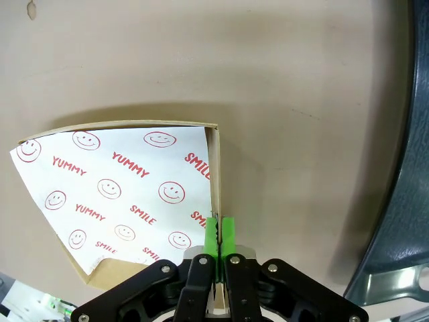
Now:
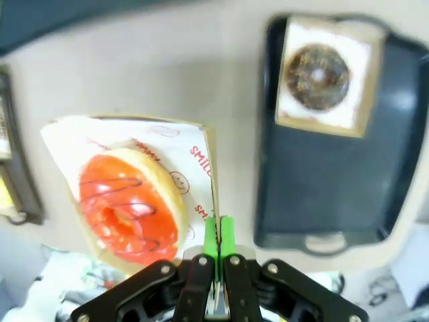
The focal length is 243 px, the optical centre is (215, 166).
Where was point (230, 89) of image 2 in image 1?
out of view
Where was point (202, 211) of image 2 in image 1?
moved
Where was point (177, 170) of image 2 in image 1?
moved
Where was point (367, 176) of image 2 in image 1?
out of view
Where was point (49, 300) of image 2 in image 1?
out of view
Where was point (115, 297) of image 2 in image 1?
on the gripper
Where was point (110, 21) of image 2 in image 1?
out of view
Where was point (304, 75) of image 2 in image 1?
out of view
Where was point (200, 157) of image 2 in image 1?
moved
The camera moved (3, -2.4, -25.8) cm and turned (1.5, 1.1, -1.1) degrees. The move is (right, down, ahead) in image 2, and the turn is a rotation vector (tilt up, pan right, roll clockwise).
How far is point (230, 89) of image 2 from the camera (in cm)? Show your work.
Same point in image 1: out of view, so can't triangulate
Estimated depth ≈ 33.3 cm
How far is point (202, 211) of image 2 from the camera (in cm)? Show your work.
Same point in image 1: it moved, so can't triangulate
Estimated depth ≈ 15.0 cm
